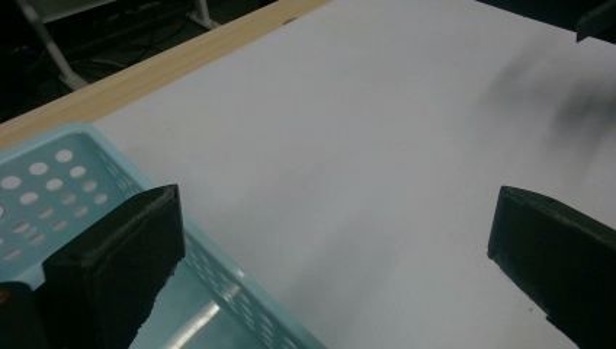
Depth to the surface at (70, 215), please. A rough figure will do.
approximately 23cm

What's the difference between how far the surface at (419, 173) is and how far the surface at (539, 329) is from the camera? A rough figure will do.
approximately 8cm

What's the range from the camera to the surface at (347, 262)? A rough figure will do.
approximately 24cm

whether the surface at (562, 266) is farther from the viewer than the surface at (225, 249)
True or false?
false

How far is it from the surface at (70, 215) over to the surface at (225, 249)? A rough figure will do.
approximately 11cm

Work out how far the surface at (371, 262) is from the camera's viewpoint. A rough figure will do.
approximately 24cm

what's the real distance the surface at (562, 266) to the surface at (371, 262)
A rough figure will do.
approximately 18cm

